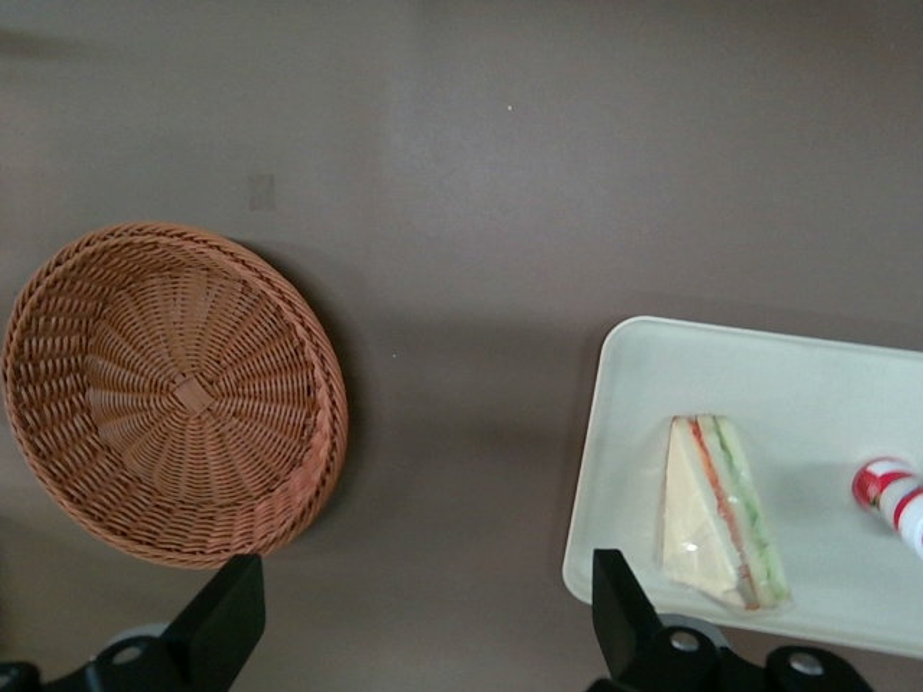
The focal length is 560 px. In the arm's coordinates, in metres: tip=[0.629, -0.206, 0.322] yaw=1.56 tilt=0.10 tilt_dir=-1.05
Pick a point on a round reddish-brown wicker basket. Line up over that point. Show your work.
Round reddish-brown wicker basket: at (175, 381)
Going straight down, the gripper lands at: (482, 334)
Gap right in the image ≈ -0.275 m
Gap up in the image ≈ -0.041 m
Image right, in the arm's axes = (cos(yaw), sin(yaw)) = (cos(1.56), sin(1.56)) = (0.011, 1.000)
Image up, in the arm's axes = (-sin(yaw), cos(yaw)) = (-1.000, 0.011)
Move = gap right × image right + gap up × image up = -0.275 × (0.011, 1.000) + (-0.041) × (-1.000, 0.011) = (0.038, -0.275) m
Target = tip + move = (0.629, -0.206) + (0.038, -0.275) = (0.667, -0.481) m
Length of the move = √(0.038² + (-0.275)²) = 0.278 m
Lined up before moving (within 0.02 m)? 0.278 ≥ 0.02, so no
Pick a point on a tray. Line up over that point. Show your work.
Tray: at (815, 407)
Going straight down, the gripper lands at: (482, 334)
Gap right in the image ≈ 0.274 m
Gap up in the image ≈ -0.059 m
Image right, in the arm's axes = (cos(yaw), sin(yaw)) = (cos(1.56), sin(1.56)) = (0.011, 1.000)
Image up, in the arm's axes = (-sin(yaw), cos(yaw)) = (-1.000, 0.011)
Move = gap right × image right + gap up × image up = 0.274 × (0.011, 1.000) + (-0.059) × (-1.000, 0.011) = (0.062, 0.273) m
Target = tip + move = (0.629, -0.206) + (0.062, 0.273) = (0.691, 0.067) m
Length of the move = √(0.062² + 0.273²) = 0.280 m
Lined up before moving (within 0.02 m)? 0.280 ≥ 0.02, so no
